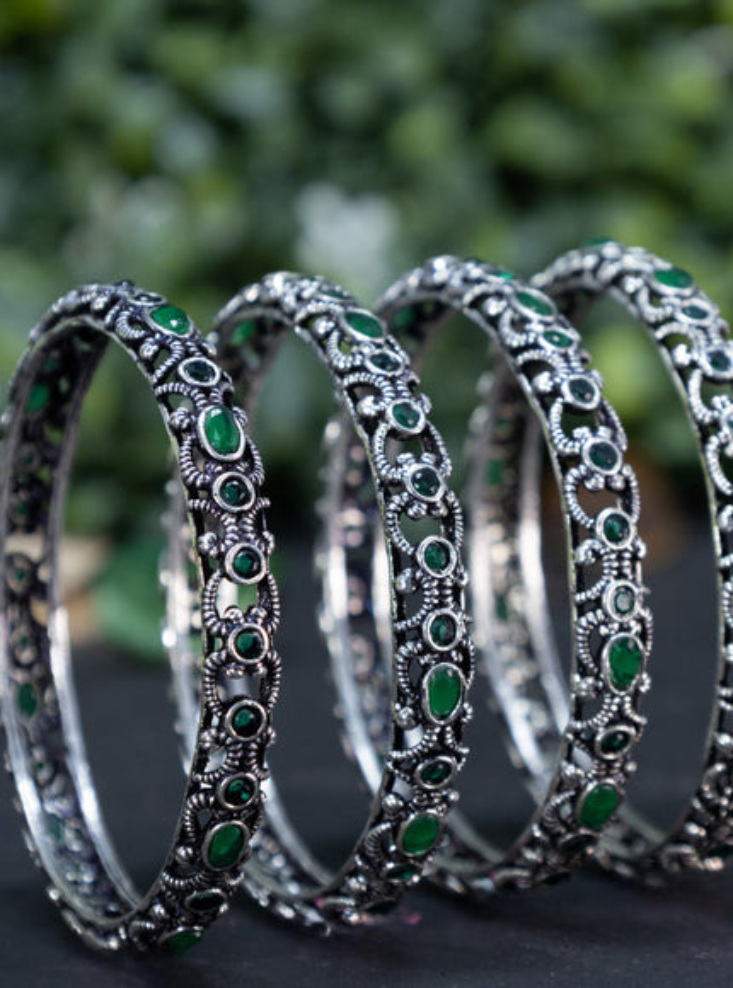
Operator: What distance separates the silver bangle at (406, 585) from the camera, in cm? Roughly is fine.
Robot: ~23 cm
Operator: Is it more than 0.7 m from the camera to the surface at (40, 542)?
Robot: Nope
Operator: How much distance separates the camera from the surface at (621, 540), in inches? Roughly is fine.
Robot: ~9 in
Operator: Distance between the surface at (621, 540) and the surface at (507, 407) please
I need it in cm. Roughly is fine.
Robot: ~7 cm
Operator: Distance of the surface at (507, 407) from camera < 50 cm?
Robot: Yep
